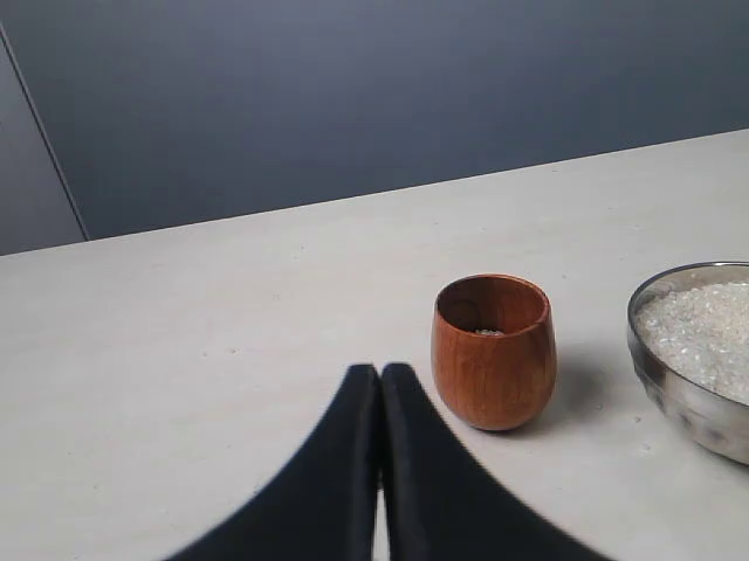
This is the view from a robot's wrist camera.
(1) how to center the jaws on the bowl at column 716, row 421? left or right, up or down, how much
Solution: right 16.7 cm, then down 10.5 cm
(2) Robot, how far forward along the approach axis is the cup at column 506, row 351 from your fingertips?
Solution: 17.7 cm
(3) Is the cup at column 506, row 351 to the gripper's left or to its right?
Solution: right
(4) What is the projected distance from the fingertips to the bowl at column 716, row 421 along the approach direction?
Solution: 13.8 cm
